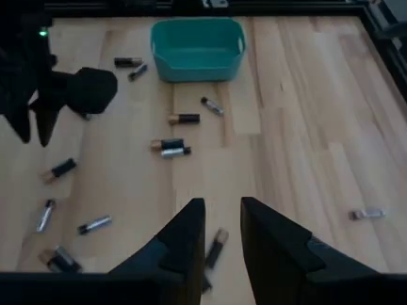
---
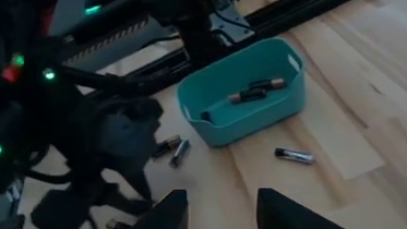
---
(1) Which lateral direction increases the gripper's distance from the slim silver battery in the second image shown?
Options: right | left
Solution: left
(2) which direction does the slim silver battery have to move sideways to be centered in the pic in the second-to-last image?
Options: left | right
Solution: right
